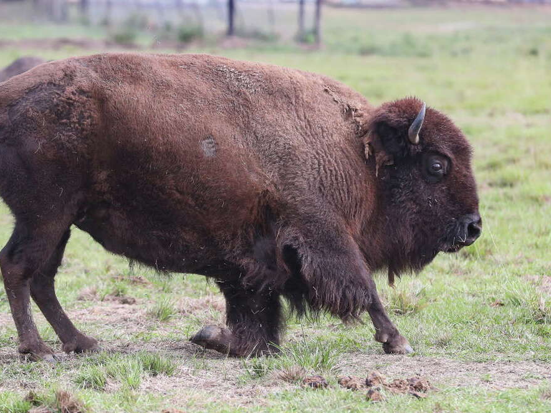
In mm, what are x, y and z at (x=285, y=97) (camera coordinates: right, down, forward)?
(64, -727, 11173)

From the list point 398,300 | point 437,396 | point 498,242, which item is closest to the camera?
point 437,396

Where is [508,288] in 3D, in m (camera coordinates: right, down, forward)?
(1.76, 0.62, 12.70)

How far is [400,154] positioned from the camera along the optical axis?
439 inches

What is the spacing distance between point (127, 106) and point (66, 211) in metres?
0.75

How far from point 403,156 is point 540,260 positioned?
3.54 m

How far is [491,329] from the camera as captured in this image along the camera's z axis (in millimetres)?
11208

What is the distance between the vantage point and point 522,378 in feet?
30.4

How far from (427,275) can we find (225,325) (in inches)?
112

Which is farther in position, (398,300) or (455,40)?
(455,40)

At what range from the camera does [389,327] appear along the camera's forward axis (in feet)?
34.5

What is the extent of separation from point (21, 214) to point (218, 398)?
207 centimetres

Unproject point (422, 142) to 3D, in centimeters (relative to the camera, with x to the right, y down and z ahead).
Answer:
(98, -43, 1120)

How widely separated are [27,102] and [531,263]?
18.3ft

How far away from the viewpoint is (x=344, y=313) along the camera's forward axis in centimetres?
1053

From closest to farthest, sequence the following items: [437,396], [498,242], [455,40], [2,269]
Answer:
[437,396] < [2,269] < [498,242] < [455,40]

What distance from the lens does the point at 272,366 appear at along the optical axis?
9578mm

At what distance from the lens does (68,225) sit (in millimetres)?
10411

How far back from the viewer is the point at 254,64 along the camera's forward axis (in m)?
11.6

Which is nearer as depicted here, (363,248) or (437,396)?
(437,396)

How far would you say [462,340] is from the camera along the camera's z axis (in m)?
10.8

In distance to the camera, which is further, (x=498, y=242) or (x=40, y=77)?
(x=498, y=242)

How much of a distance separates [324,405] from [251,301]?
8.86 ft
